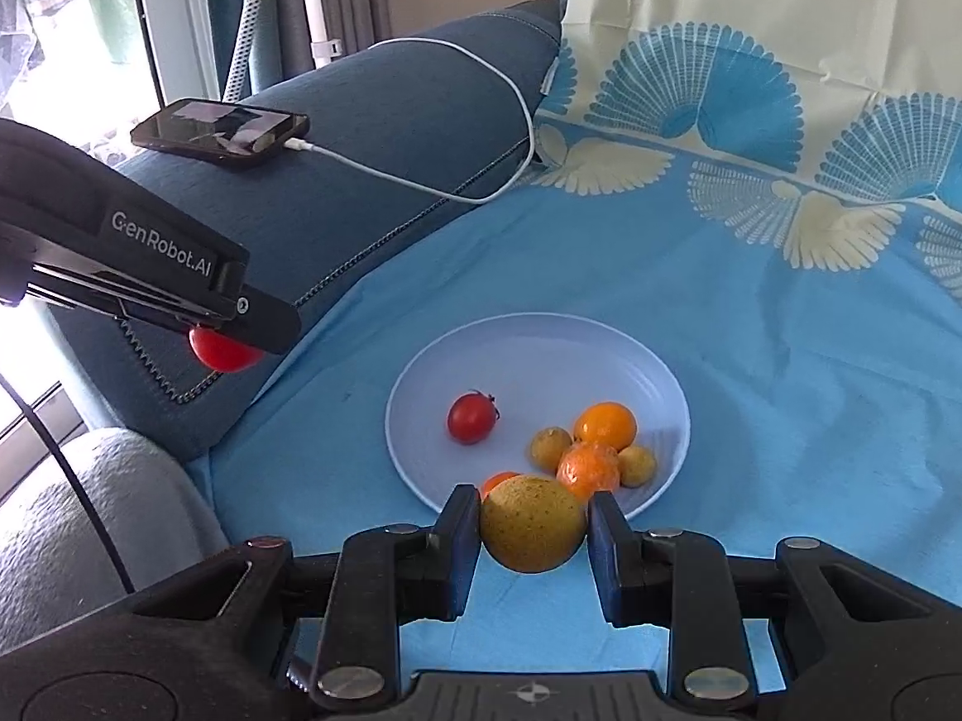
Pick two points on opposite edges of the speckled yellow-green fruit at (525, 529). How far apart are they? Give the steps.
Physical size ≈ 2.0 cm
Opposite edges: (498, 561), (562, 487)
Size in pixels = √((562 − 498)² + (561 − 487)²) = 98 px
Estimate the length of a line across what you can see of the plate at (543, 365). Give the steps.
Physical size ≈ 19.6 cm
Opposite edges: (386, 407), (689, 419)
Size in pixels = √((689 − 386)² + (419 − 407)²) = 303 px
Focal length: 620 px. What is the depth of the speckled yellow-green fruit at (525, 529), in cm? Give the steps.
Depth = focal length × physical size / size in pixels = 620 × 2.0 / 98 = 12.7 cm
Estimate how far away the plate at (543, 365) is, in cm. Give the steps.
Depth = focal length × physical size / size in pixels = 620 × 19.6 / 303 = 40.1 cm
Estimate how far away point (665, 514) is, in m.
0.360
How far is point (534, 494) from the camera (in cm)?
12.5
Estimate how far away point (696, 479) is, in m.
0.379
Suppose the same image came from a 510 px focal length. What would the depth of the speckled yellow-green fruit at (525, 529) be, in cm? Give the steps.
Depth = focal length × physical size / size in pixels = 510 × 2.0 / 98 = 10.4 cm
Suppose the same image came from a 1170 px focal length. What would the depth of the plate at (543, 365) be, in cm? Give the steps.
Depth = focal length × physical size / size in pixels = 1170 × 19.6 / 303 = 75.7 cm
